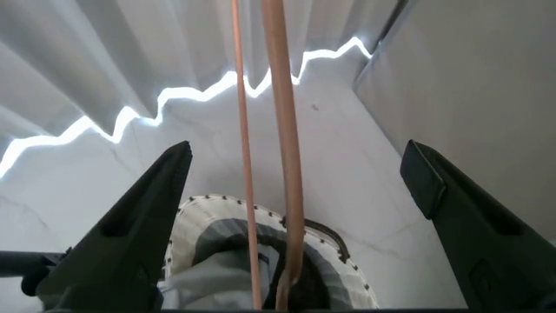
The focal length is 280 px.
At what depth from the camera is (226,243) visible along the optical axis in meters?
0.810

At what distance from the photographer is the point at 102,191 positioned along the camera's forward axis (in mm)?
1001

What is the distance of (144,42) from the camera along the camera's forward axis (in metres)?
0.834

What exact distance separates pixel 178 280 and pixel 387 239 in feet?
2.543

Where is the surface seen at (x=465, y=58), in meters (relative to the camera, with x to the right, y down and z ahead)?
(0.544, -0.283, 0.797)

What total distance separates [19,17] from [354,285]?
94.5 centimetres

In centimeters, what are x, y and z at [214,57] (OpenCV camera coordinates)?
(-23.0, -36.2, 102.2)

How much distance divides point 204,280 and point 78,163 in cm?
78.9

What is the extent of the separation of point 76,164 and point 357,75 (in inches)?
48.12

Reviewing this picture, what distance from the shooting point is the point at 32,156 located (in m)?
1.024

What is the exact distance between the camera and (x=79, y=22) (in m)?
0.677

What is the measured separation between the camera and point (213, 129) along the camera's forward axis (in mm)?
1131

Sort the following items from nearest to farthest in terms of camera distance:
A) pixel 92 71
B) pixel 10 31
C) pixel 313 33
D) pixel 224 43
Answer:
pixel 10 31 < pixel 92 71 < pixel 224 43 < pixel 313 33

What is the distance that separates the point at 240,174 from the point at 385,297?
668 millimetres

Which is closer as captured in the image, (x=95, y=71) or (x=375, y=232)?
(x=95, y=71)

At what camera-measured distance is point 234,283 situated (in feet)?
2.089

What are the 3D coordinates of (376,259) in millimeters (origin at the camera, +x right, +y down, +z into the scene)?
(355, 367, 991)

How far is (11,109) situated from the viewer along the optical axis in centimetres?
84.5

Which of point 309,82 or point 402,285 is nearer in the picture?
point 402,285

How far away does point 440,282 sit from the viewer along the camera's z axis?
0.969 metres

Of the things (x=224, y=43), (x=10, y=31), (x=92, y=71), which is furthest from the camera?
(x=224, y=43)

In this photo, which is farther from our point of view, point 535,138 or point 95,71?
point 95,71

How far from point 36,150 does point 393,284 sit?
4.563 feet
